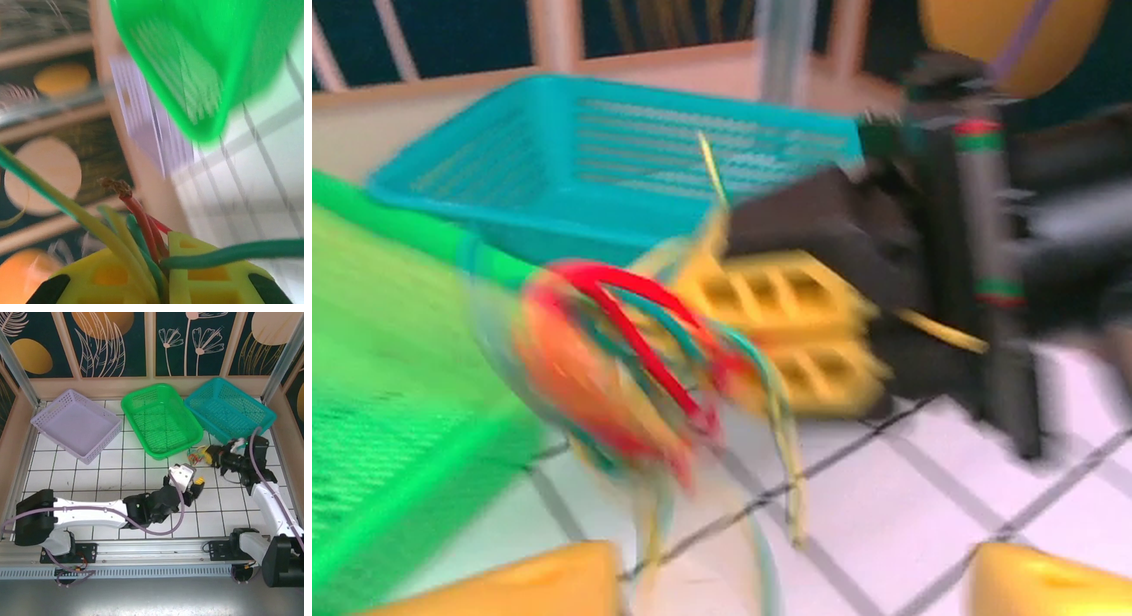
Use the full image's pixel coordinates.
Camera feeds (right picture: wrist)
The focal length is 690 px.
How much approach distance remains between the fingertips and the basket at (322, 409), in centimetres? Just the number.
28.0
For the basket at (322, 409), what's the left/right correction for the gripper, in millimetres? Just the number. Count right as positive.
-288
